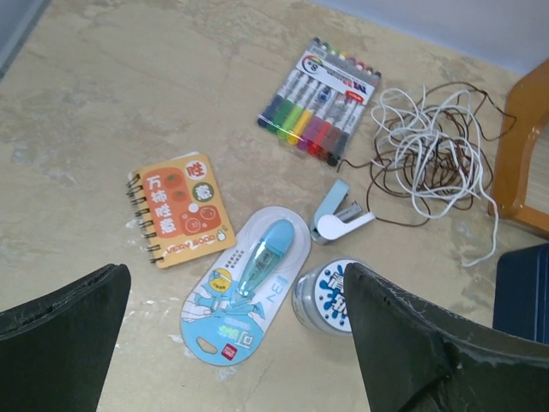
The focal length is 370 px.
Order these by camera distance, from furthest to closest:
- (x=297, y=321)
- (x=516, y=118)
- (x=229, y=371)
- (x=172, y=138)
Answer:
1. (x=516, y=118)
2. (x=172, y=138)
3. (x=297, y=321)
4. (x=229, y=371)

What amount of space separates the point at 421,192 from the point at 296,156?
13.5cm

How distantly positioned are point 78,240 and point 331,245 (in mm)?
253

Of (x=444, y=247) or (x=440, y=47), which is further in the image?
(x=440, y=47)

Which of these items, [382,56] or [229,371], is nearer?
[229,371]

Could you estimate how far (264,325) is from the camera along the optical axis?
1.153 ft

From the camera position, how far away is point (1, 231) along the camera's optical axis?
0.337m

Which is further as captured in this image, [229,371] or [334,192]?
[334,192]

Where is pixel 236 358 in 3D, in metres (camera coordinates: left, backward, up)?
(0.036, -0.338, -0.141)

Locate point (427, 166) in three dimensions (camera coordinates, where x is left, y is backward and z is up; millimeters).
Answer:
(-172, -425, 45)

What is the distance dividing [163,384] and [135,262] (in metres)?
0.115

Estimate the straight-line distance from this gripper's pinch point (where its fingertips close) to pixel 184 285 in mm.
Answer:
223

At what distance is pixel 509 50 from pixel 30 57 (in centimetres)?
57.8

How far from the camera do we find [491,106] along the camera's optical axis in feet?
1.573

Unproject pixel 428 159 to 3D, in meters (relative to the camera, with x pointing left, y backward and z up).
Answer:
(-0.160, -0.394, 0.049)

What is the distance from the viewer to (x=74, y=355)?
0.098 m

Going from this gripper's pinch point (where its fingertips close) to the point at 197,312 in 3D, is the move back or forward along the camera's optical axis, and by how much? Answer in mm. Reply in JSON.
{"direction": "forward", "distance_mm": 197}

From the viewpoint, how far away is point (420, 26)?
485mm

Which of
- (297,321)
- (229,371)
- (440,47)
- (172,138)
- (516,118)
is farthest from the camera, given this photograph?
(440,47)

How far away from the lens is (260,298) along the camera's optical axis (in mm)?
359

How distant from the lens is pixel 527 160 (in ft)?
1.356

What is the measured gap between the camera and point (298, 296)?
1.103ft

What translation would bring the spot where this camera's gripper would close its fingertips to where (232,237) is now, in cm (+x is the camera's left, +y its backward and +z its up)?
(2.7, -21.7, -0.5)

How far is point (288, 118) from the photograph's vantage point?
410 millimetres

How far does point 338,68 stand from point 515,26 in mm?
217

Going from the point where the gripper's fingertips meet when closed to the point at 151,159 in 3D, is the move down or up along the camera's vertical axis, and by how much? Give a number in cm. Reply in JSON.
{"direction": "up", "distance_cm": 7.6}

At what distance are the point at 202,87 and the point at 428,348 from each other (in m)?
0.394
